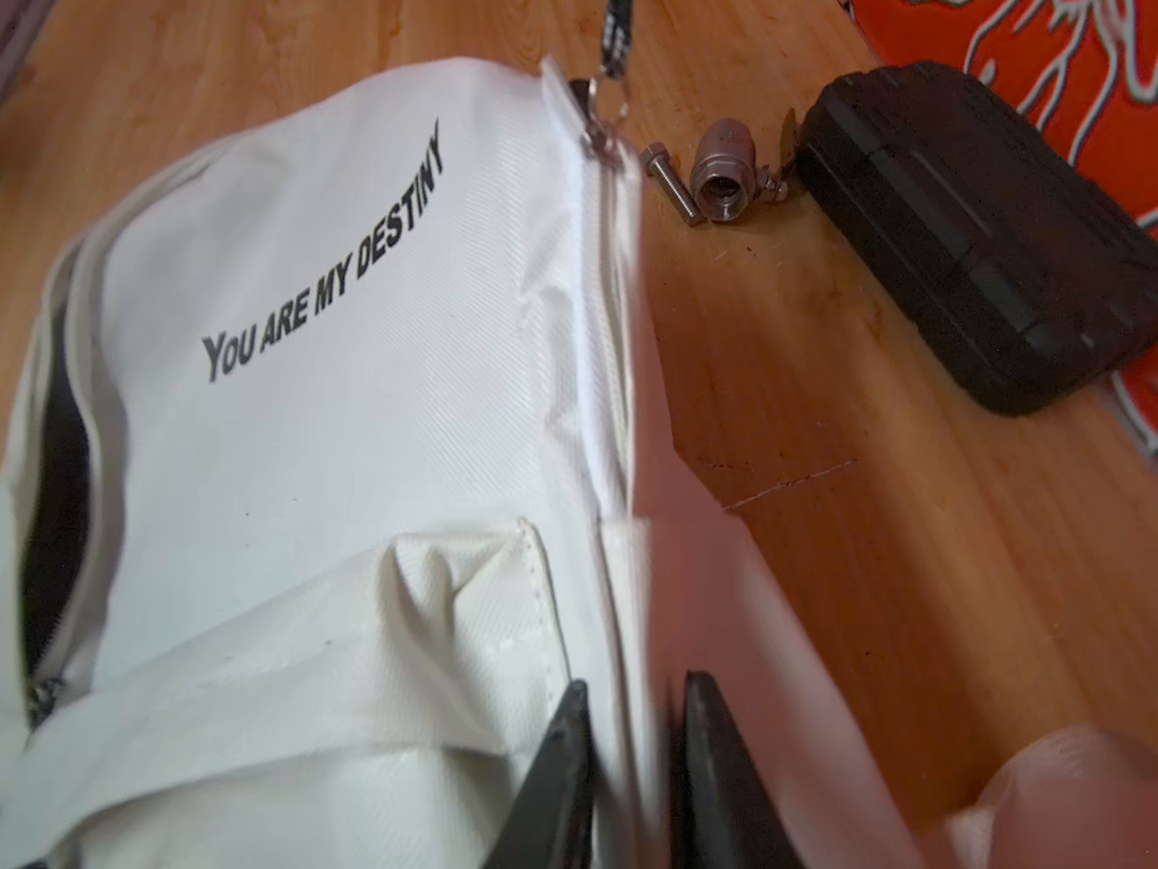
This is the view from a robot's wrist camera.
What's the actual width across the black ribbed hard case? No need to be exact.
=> About 14 cm across.
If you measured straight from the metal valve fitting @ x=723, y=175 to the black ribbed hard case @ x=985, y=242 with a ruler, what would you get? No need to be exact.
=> It's about 16 cm.
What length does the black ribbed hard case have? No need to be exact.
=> Somewhere around 24 cm.
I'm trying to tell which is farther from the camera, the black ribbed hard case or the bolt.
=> The bolt is the more distant one.
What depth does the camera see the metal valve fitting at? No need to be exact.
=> Its depth is about 36 cm.
